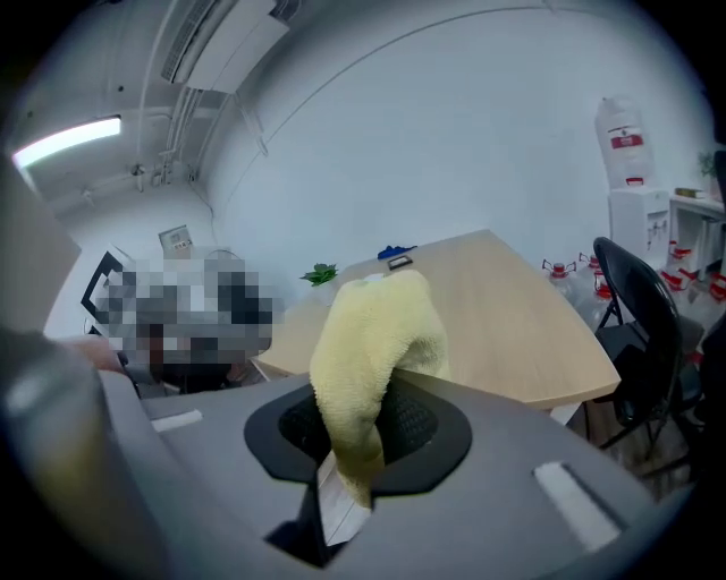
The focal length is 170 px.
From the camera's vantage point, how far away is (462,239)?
824 millimetres

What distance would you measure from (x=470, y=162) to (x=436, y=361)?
1092 millimetres

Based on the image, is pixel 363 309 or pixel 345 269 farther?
pixel 345 269

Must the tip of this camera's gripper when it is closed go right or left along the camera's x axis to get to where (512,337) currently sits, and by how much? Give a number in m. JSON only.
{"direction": "right", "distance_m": 0.228}

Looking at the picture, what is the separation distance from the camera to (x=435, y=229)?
0.99 meters

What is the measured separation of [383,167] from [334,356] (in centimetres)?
117.3

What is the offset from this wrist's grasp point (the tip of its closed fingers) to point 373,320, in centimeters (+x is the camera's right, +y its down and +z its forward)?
(1.2, -3.5, -2.2)

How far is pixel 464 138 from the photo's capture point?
2.242 ft

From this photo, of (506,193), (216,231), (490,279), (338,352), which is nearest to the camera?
(338,352)

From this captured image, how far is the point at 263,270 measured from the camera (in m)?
2.07

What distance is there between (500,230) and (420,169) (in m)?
0.59

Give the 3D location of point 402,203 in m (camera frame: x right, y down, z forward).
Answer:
(0.241, -0.508, 1.011)

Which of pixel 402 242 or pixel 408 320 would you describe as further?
pixel 402 242

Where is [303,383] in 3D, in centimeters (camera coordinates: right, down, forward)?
(-3.0, 5.0, 7.7)

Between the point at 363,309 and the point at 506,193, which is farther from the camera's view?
the point at 506,193

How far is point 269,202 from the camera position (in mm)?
1519

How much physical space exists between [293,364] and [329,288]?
32.0 cm

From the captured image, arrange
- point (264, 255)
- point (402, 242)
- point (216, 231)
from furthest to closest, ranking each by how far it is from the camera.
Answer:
point (216, 231) → point (264, 255) → point (402, 242)

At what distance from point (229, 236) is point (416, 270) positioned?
9.152ft

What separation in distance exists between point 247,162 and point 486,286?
230.6 cm

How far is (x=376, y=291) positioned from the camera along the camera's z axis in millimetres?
93

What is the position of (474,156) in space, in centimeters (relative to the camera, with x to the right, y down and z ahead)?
(60.1, -69.0, 70.7)

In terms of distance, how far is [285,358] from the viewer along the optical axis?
0.41 m

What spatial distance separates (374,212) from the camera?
1.12 m

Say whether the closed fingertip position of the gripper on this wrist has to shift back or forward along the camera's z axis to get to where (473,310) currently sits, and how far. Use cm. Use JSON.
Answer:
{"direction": "forward", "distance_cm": 19.4}

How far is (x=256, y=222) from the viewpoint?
5.719 ft

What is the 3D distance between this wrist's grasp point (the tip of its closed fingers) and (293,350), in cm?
39.6
